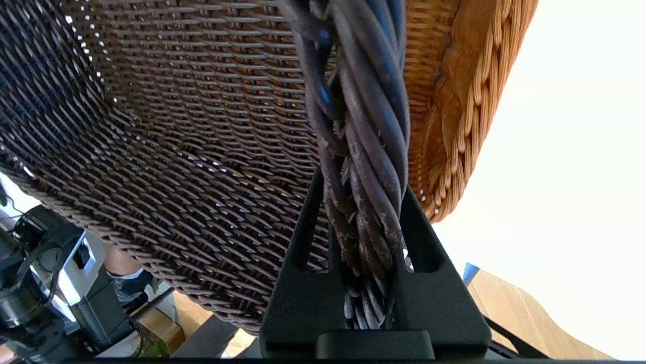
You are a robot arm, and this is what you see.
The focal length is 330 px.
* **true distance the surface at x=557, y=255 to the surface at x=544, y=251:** 0.013 m
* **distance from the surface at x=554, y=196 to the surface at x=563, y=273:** 0.096 m
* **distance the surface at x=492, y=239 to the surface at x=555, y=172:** 0.091 m
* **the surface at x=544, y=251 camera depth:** 0.326 m
